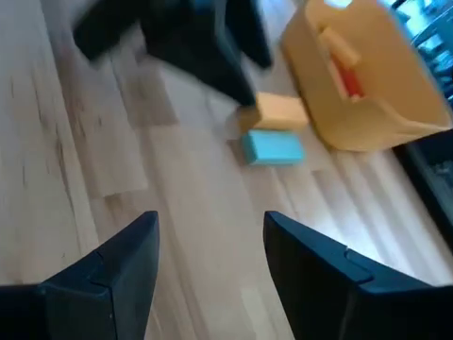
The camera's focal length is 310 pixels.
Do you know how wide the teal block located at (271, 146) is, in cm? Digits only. 3.2
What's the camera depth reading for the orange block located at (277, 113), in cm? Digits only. 27.9
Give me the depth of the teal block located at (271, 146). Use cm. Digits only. 27.6
